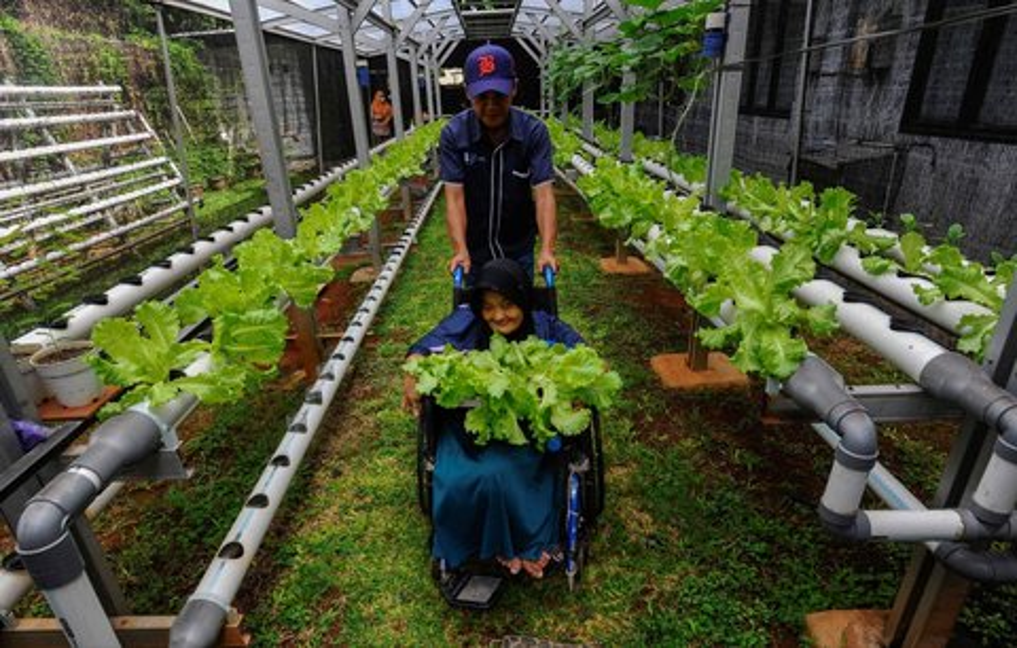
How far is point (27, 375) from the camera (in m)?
2.08
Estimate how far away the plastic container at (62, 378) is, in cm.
208.2
